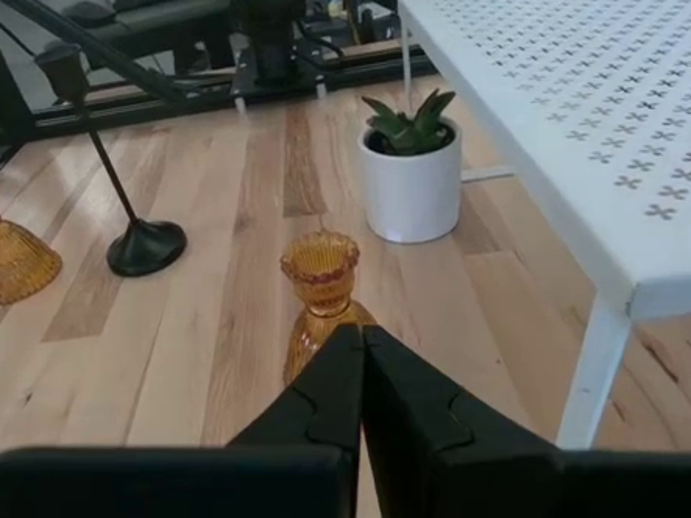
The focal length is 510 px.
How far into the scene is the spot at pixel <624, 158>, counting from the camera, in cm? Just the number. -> 16.2
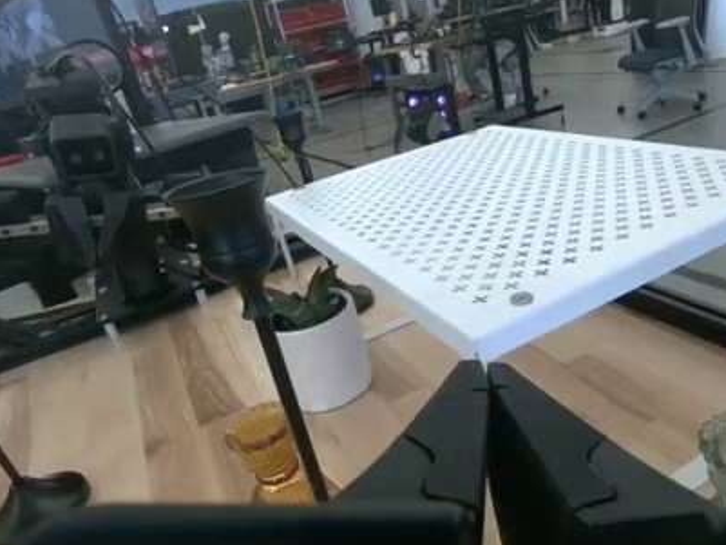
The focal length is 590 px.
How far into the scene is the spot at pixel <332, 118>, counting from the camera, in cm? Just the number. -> 468.4
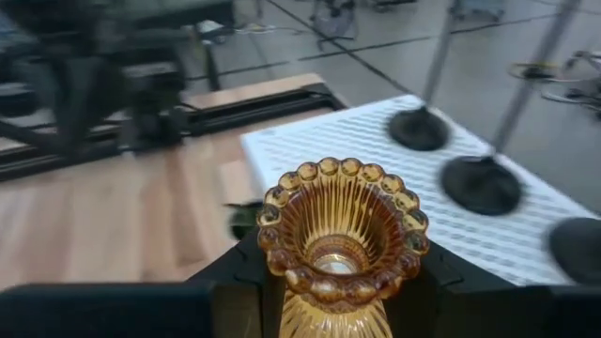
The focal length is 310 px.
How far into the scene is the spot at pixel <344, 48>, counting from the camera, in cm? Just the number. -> 319.5
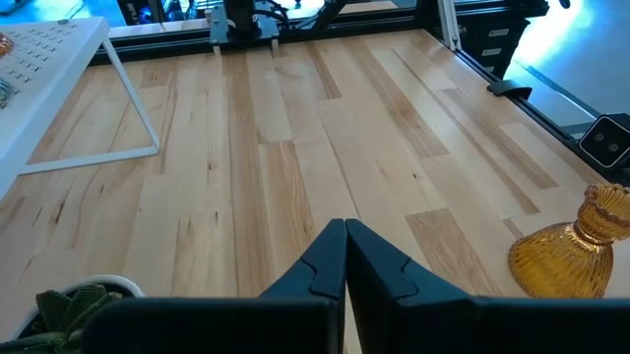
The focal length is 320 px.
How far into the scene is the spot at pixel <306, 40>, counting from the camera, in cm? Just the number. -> 63.8
